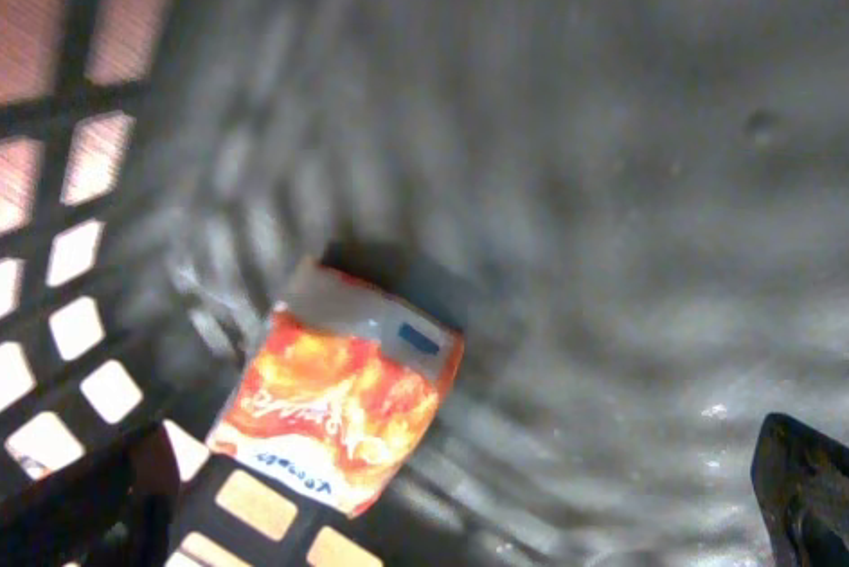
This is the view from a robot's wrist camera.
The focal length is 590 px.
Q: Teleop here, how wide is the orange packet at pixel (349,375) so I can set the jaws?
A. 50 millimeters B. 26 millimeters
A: A
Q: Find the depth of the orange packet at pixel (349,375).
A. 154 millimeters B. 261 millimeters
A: A
